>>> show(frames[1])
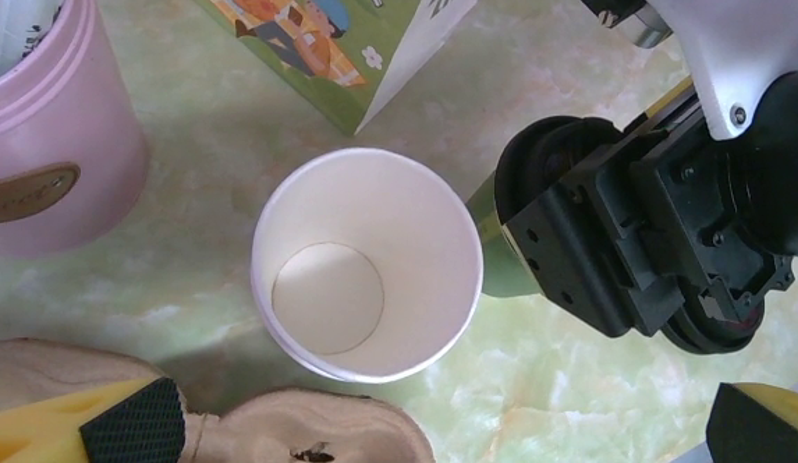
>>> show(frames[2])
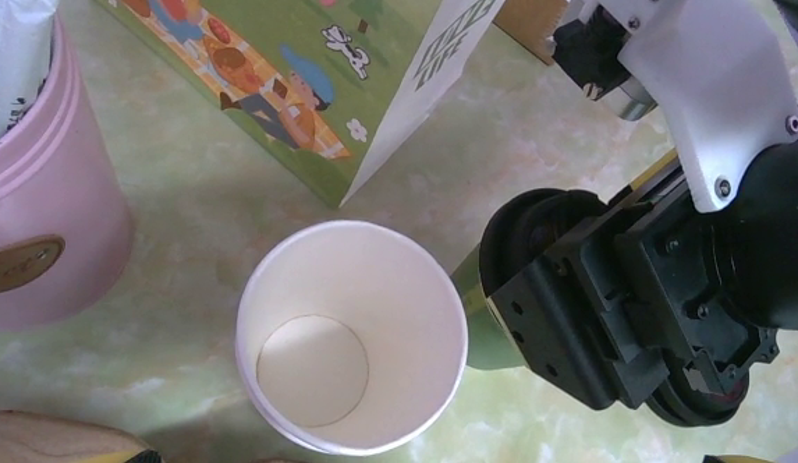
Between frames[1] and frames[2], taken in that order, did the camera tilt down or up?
Up.
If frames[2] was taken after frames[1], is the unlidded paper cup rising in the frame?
No.
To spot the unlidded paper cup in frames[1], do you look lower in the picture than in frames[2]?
No.
